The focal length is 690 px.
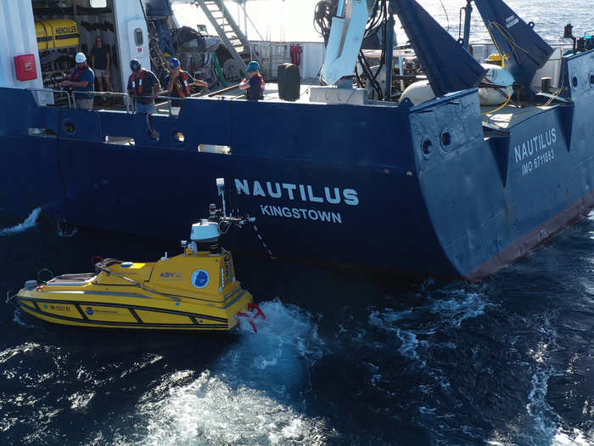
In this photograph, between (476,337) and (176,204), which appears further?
(176,204)

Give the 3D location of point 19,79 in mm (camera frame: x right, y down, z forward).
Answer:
(-5146, -2655, 12789)

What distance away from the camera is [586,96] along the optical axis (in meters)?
13.8

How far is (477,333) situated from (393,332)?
46.8 inches

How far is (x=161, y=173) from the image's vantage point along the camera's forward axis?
1141 centimetres

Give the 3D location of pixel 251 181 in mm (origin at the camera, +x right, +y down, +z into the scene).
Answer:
(-698, -639, 10617)

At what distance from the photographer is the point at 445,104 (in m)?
9.95

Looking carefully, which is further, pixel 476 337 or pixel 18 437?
pixel 476 337

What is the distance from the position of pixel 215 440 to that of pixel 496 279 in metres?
5.86

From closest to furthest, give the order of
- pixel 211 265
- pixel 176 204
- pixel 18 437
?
pixel 18 437
pixel 211 265
pixel 176 204

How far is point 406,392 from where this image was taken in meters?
8.48

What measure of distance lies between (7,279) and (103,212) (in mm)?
2048

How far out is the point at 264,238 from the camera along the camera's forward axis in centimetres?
1133

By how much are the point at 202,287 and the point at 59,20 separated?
8156mm

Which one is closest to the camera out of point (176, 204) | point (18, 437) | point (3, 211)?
point (18, 437)

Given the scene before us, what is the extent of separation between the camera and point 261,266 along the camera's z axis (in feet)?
38.7

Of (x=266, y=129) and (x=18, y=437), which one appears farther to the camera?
(x=266, y=129)

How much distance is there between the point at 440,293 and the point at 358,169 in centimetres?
262

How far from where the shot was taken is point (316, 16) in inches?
482

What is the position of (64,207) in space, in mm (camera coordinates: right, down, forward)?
(-4405, -289, 13062)

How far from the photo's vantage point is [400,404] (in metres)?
8.25

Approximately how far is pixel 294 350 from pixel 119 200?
4818 millimetres

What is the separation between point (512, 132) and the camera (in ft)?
37.3
